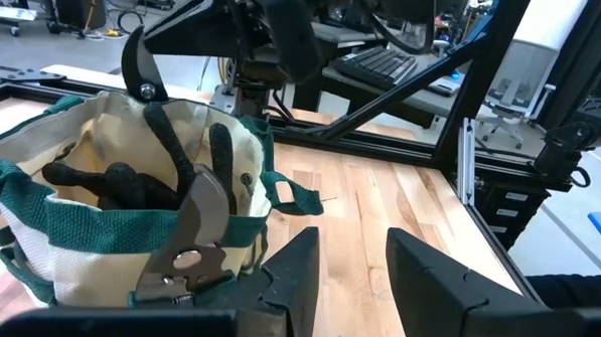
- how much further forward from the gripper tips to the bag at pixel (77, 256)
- 0.8in forward.
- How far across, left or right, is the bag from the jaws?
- 4.5in left, roughly.
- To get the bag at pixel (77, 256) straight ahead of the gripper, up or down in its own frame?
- Go down.
